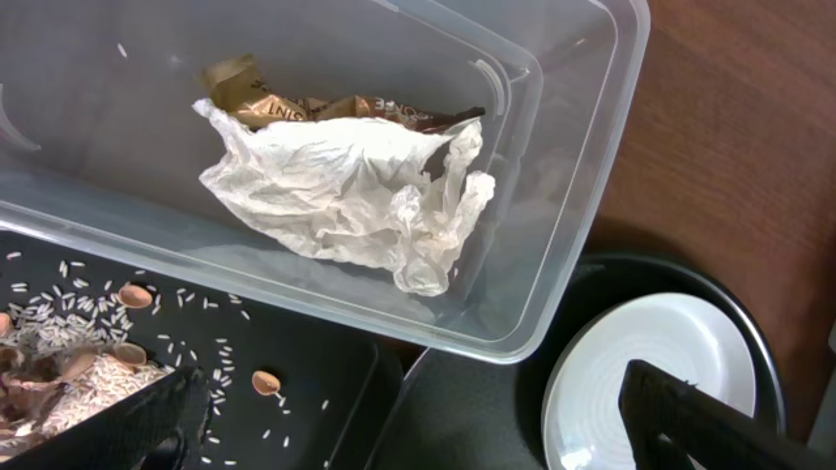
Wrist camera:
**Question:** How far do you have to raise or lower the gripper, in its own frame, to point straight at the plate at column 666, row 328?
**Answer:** down by 5.6 inches

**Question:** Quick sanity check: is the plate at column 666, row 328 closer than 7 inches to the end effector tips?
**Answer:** nope

